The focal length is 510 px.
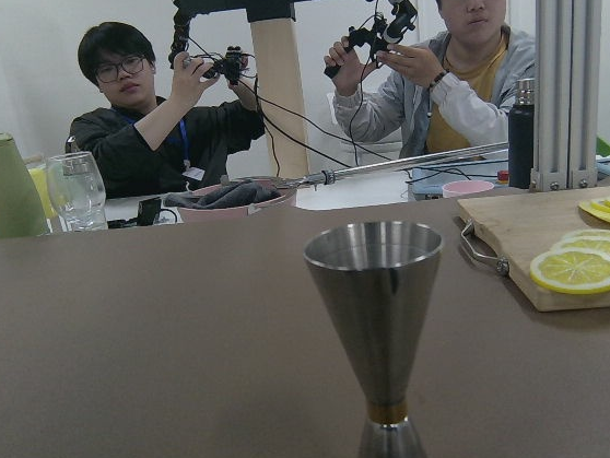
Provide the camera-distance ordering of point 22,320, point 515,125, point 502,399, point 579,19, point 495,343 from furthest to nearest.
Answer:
point 515,125, point 579,19, point 22,320, point 495,343, point 502,399

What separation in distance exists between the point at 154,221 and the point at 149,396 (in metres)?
0.790

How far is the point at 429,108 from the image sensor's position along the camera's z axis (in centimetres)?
146.4

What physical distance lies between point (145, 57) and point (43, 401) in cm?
136.1

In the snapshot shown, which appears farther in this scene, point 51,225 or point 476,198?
point 51,225

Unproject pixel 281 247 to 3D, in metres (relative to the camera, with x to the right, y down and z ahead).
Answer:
(-0.024, 0.019, 0.529)

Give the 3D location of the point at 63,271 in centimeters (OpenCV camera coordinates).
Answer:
(-25.2, 4.4, 54.0)

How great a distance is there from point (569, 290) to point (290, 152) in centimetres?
94.6

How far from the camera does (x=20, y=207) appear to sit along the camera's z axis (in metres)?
0.747

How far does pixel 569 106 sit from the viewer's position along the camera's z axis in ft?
1.824

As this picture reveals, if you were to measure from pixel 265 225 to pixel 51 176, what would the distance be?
36.0 centimetres

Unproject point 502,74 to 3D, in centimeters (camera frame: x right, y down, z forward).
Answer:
(51.7, -40.4, 131.1)

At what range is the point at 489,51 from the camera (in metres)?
1.350

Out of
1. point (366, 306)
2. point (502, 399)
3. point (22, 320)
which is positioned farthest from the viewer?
point (22, 320)

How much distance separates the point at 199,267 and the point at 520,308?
297 mm

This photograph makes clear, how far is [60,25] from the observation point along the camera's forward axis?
241.0 cm

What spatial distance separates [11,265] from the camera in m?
0.582

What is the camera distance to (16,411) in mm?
306

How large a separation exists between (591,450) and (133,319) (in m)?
0.322

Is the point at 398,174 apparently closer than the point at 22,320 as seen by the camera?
No

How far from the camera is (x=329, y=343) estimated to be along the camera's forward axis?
336mm

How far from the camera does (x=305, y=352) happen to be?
1.080 feet

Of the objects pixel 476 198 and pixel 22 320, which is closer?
pixel 22 320
